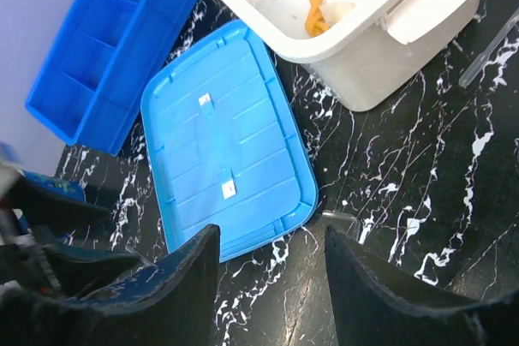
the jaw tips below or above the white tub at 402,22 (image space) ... below
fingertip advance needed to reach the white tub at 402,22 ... 7 inches
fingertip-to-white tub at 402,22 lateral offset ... right 4 inches
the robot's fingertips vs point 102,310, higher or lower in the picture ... higher
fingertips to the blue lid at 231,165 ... 13 inches
